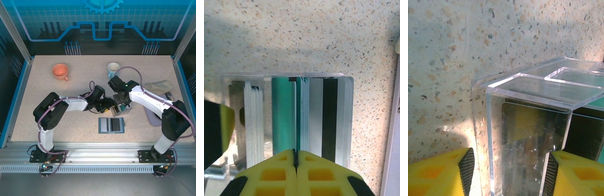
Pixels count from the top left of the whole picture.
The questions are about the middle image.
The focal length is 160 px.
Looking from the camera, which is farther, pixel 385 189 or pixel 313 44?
pixel 385 189

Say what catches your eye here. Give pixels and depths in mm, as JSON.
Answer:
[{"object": "upright credit cards", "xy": [283, 114], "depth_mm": 132}]

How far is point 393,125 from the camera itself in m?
0.209

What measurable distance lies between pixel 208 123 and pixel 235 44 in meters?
0.102

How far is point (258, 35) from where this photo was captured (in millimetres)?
173

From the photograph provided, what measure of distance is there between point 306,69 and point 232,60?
8.3 centimetres

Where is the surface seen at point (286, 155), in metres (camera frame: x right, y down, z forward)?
(-0.008, 0.030, 0.082)

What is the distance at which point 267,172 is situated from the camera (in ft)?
0.229

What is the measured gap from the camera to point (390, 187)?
0.231 meters

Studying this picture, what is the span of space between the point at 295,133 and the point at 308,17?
0.437 ft

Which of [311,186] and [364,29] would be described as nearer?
[311,186]

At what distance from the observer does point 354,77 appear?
204 mm

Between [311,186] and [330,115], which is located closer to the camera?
[311,186]

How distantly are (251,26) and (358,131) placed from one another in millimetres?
183

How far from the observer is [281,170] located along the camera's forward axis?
0.229 feet

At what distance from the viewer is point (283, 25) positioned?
0.583ft

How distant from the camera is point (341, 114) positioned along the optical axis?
129 mm

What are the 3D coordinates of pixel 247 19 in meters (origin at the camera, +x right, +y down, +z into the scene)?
(-0.059, -0.084, 0.168)
